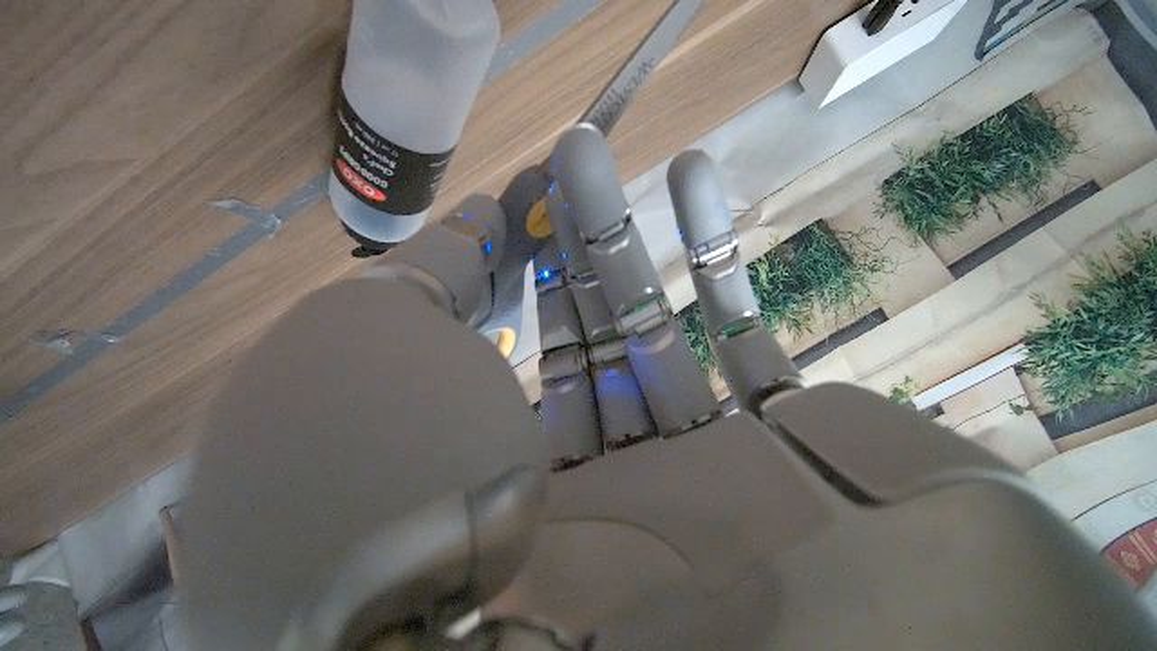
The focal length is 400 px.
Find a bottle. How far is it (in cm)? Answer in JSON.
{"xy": [423, 42], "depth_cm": 16.9}
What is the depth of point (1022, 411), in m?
0.422
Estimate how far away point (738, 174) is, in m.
0.498
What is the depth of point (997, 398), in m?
0.426
